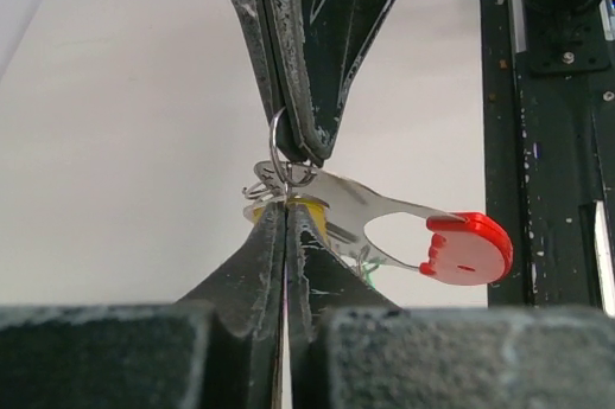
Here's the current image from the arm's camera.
fingers to the red tag @ column 469, row 245 how far
Answer in inches.
=> 2.5 inches.
